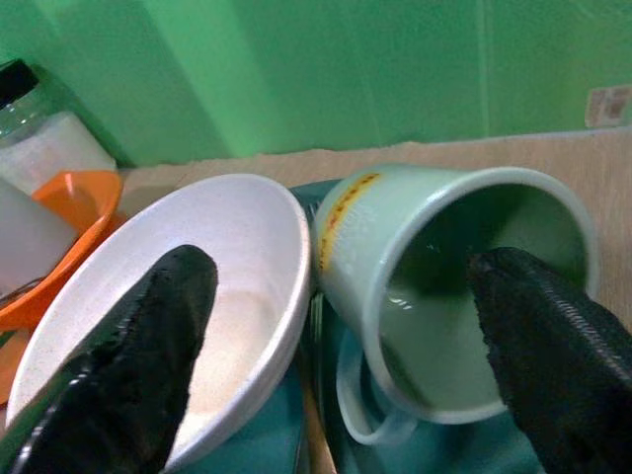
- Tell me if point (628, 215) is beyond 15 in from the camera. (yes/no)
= No.
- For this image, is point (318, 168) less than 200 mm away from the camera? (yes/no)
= No.
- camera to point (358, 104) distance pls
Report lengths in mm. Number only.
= 285
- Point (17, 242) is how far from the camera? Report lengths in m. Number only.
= 0.292
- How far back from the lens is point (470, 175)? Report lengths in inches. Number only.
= 4.4
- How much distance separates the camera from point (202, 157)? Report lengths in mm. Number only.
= 409
